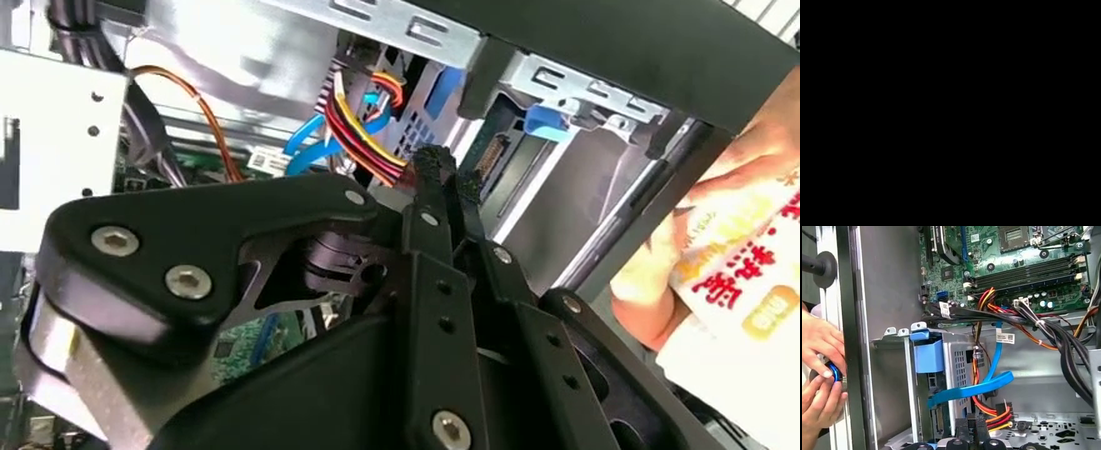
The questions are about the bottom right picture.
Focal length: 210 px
From where the picture was taken, the blue carrier near (927, 353) is about 19.9 cm away.
Checking pixel (828, 339) against pixel (1082, 394), the farther from the camera turns out to be pixel (828, 339).
The distance between the lens and pixel (1080, 265) is 26.5 cm.
The scene depth at pixel (875, 384) is 24.7 cm.
Relative to the camera, pixel (809, 325) sits at a depth of 46.0 cm.
The scene depth at pixel (819, 376) is 41.0 cm.
